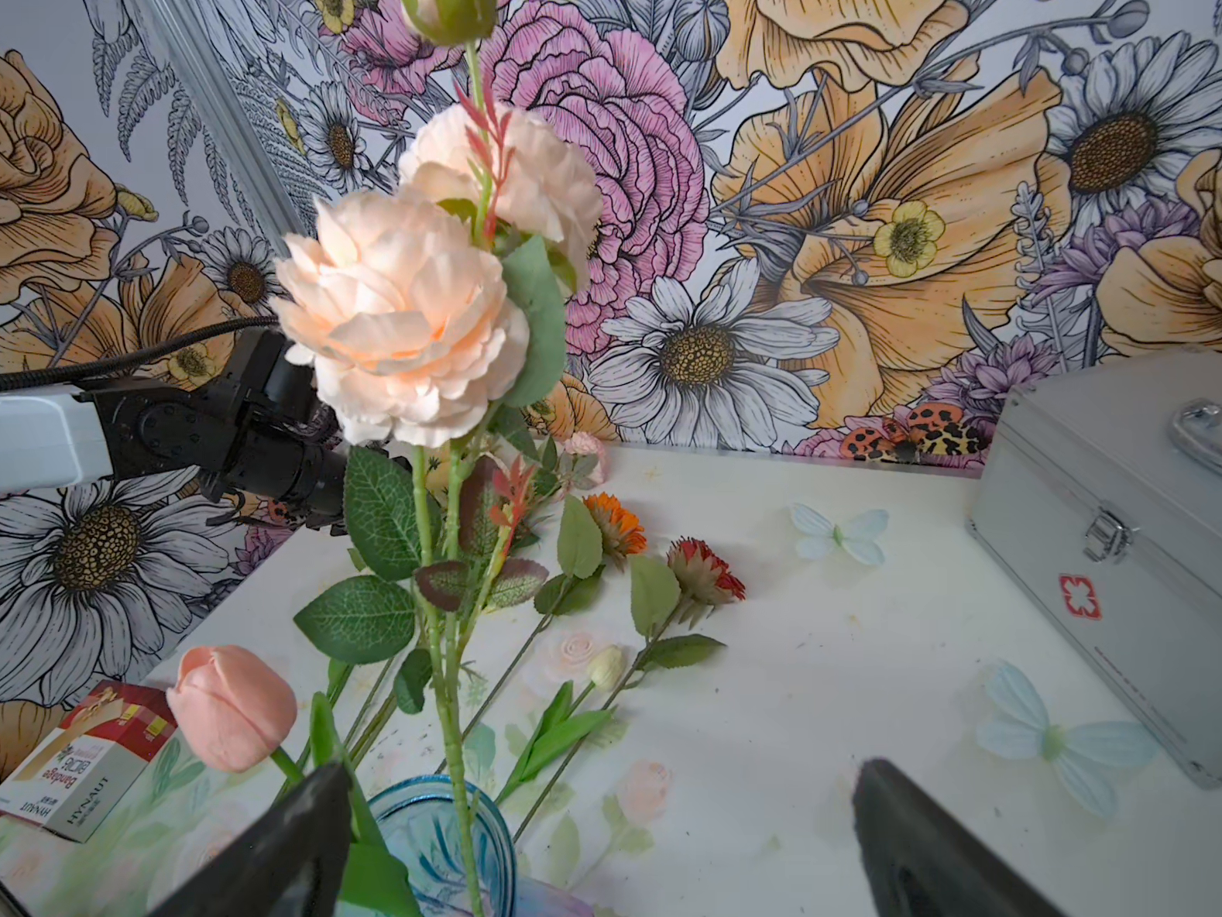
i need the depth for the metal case 34.0 centimetres
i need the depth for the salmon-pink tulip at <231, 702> 18.3 centimetres
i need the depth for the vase 24.5 centimetres
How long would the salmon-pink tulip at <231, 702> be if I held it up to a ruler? 4.5 centimetres
